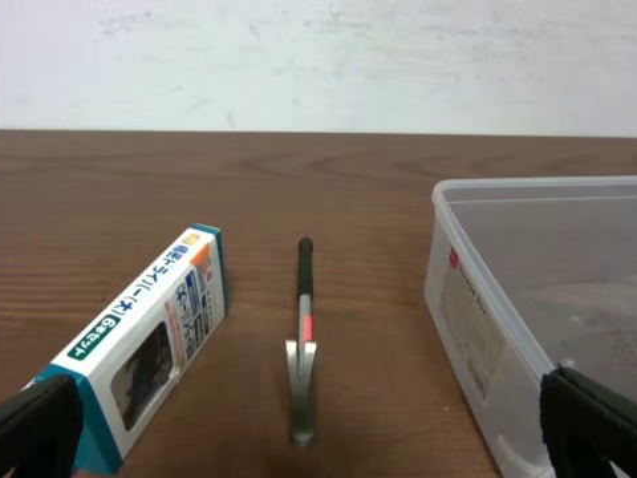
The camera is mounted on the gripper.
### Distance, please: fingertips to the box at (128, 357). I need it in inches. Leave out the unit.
6.2

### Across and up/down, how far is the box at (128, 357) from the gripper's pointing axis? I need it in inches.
3.9 left, 3.0 down

